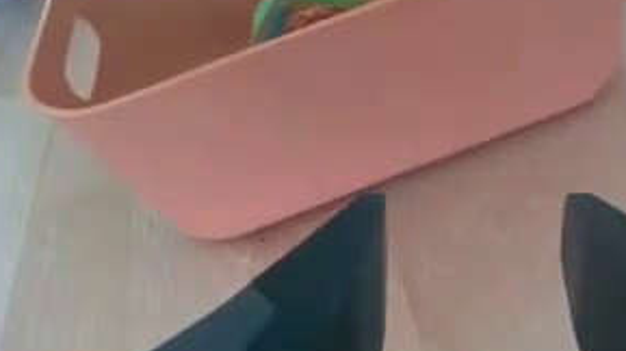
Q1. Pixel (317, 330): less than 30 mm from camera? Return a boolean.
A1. False

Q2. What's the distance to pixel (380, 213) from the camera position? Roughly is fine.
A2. 95 mm.

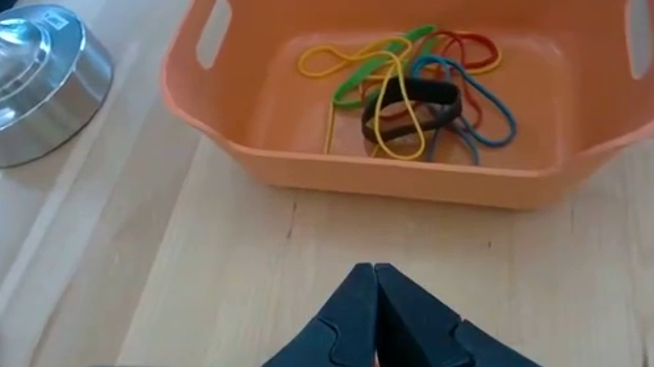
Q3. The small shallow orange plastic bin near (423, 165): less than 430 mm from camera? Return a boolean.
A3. True

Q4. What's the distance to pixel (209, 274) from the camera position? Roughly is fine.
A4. 223 mm.

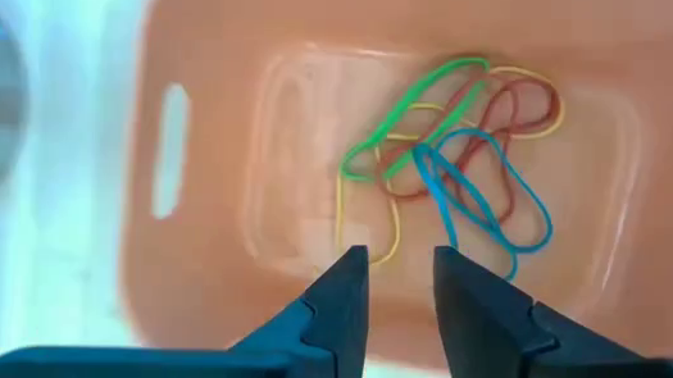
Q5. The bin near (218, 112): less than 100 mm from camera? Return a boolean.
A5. False

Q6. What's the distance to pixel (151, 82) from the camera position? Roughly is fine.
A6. 137 mm.

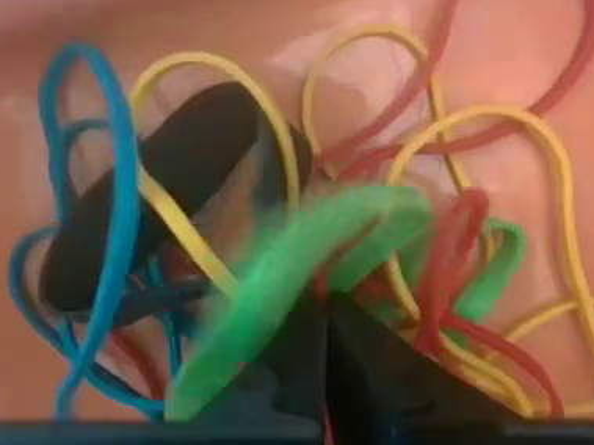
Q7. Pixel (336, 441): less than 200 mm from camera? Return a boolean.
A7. True

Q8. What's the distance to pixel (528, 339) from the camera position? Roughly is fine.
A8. 120 mm.

